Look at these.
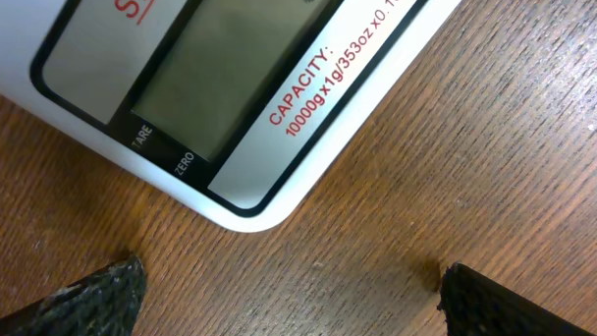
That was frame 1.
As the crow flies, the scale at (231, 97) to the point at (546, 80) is 8.6 centimeters.
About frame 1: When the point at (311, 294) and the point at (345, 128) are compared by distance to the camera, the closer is the point at (345, 128).
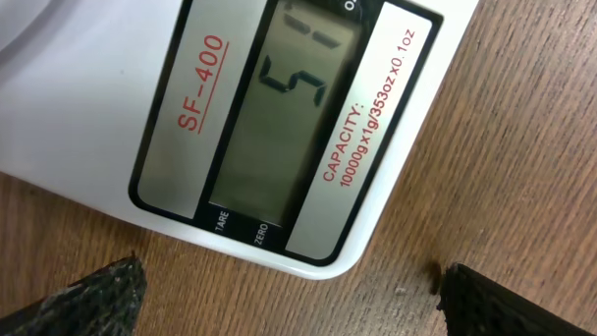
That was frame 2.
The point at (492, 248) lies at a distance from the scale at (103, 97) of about 11.4 centimeters.
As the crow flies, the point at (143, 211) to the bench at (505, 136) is 10.0 centimeters.
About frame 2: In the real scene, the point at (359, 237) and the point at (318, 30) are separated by 5.2 centimeters, point to point.
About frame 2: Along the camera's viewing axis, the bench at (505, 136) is 9.0 centimeters out.
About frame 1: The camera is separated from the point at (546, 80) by 8.7 centimeters.
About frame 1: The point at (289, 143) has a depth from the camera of 7.4 centimeters.
